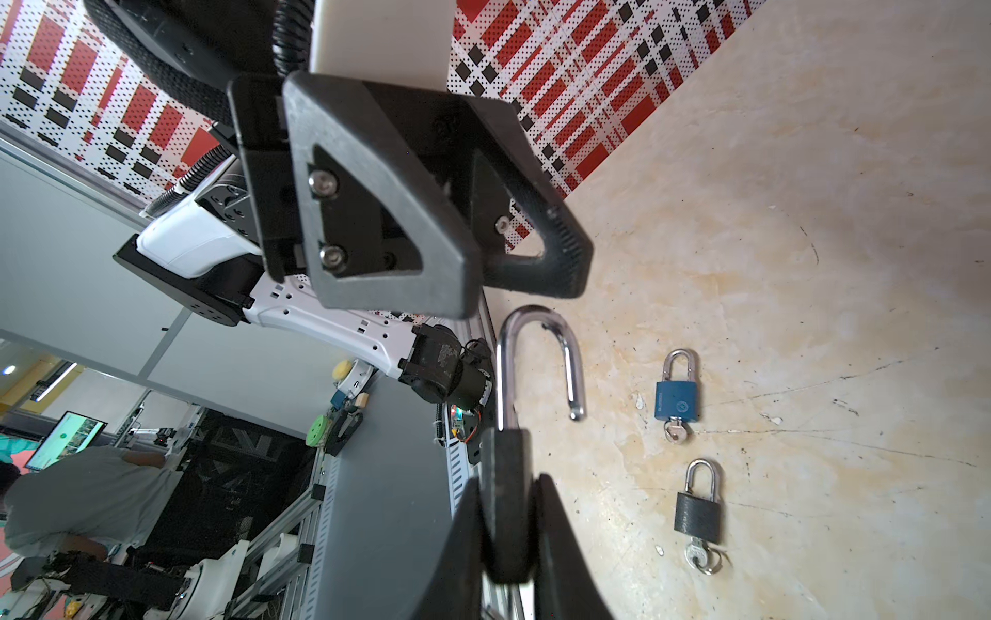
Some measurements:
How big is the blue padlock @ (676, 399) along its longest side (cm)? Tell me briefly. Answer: Based on the photo, the length of the blue padlock @ (676, 399) is estimated at 9.1 cm.
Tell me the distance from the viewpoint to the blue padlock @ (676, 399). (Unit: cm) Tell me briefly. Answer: The blue padlock @ (676, 399) appears at a camera distance of 33.8 cm.
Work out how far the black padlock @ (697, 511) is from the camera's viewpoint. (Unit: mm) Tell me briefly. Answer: The black padlock @ (697, 511) appears at a camera distance of 286 mm.
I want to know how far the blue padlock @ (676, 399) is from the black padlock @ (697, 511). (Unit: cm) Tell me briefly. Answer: The distance separating the blue padlock @ (676, 399) and the black padlock @ (697, 511) is roughly 9.0 cm.
